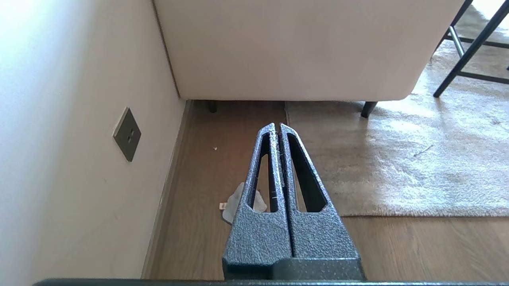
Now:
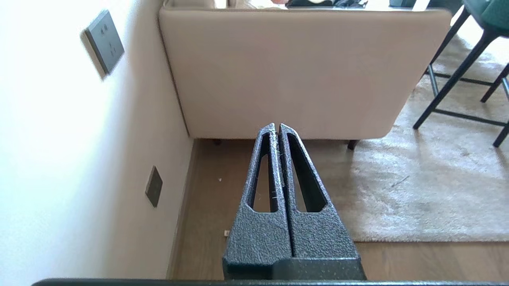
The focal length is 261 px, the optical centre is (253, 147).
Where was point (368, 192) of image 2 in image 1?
[387, 162]
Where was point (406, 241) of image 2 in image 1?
[435, 215]
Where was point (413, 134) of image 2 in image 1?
[434, 102]
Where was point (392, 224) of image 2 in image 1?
[418, 196]
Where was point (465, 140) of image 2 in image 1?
[493, 108]
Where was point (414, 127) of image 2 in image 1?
[435, 95]
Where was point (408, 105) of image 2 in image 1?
[426, 73]
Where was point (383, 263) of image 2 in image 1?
[409, 240]
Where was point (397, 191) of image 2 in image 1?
[421, 161]
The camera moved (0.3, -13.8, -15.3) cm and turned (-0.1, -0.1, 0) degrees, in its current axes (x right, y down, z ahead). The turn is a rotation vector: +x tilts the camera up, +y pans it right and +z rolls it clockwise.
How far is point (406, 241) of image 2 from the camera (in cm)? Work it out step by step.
In image 1: (435, 215)
Lens distortion: small
Without the rotation = (435, 215) rotated by (0.1, 0.1, 0) degrees = (436, 215)
Disparity in x = 436 - 406 = 30 px
Pixels from centre = 436 - 253 = 183 px
Depth = (focal length * move right - pixels from centre * move ahead) / disparity = (261 * 0.3 - 183 * (-15.3)) / 30 = (78.3 - (-2799.9)) / 30 = 2878.2 / 30 = 95.9 cm
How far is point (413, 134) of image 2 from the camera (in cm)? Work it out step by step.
In image 1: (434, 102)
Lens distortion: small
Without the rotation = (434, 102) rotated by (0.1, 0.1, 0) degrees = (435, 101)
Disparity in y = 101 - 134 = -33 px
Pixels from centre = 101 - 147 = -46 px
Depth = (focal length * move down - pixels from centre * move ahead) / disparity = (261 * (-13.8) - (-46) * (-15.3)) / (-33) = (-3601.8 - 703.8) / (-33) = -4305.6 / (-33) = 130.5 cm
